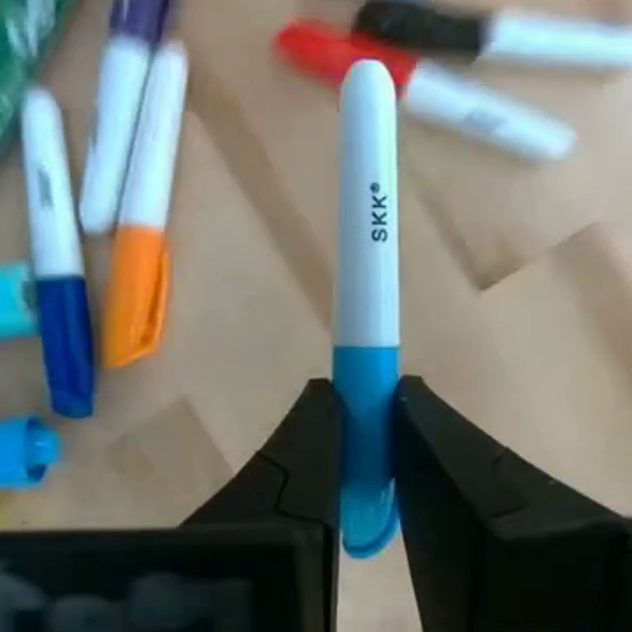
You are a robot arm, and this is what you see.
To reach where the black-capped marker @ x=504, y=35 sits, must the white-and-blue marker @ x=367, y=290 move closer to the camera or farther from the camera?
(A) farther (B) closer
A

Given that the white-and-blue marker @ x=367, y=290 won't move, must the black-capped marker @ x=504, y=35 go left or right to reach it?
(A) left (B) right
A

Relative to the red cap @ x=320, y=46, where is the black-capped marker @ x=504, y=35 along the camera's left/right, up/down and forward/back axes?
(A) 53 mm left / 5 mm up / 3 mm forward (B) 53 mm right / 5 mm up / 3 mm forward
B

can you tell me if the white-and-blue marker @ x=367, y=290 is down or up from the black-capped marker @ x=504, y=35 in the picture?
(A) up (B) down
B

